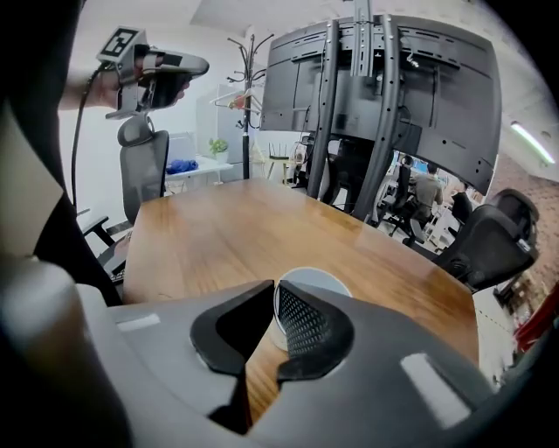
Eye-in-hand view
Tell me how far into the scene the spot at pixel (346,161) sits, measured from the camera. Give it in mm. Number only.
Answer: 907
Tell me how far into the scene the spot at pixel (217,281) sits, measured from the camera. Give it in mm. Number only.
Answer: 191
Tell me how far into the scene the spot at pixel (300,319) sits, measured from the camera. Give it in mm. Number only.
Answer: 77
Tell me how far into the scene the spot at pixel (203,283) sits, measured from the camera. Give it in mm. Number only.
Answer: 183
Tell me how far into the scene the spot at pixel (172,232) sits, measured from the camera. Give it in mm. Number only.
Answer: 272
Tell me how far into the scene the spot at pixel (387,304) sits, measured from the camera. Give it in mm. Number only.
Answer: 165
